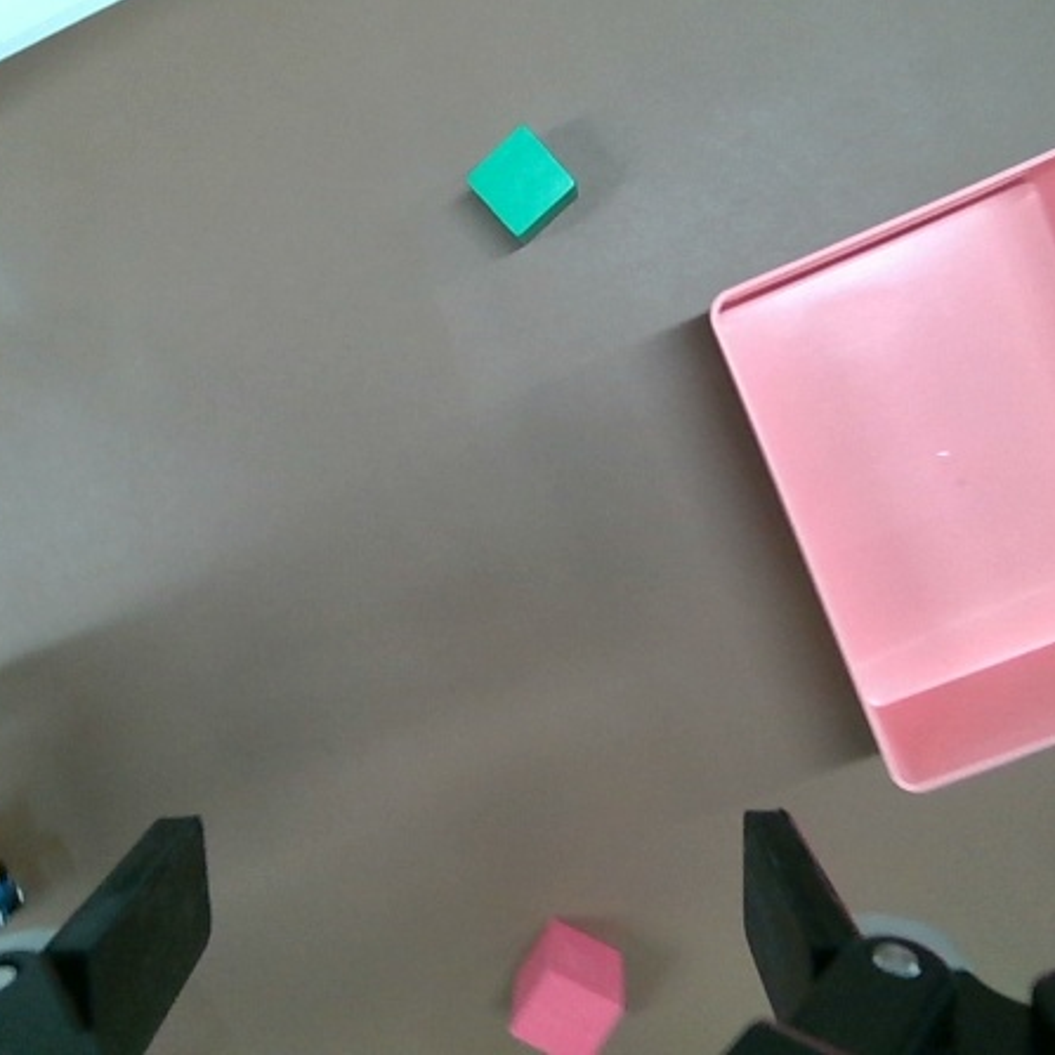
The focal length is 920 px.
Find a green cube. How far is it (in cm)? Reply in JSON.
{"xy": [522, 182], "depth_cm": 55.7}
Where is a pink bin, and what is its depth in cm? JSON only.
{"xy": [980, 383], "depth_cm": 60.1}
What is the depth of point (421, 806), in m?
0.68
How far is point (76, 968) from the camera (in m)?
0.11
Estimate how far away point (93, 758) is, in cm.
69.9
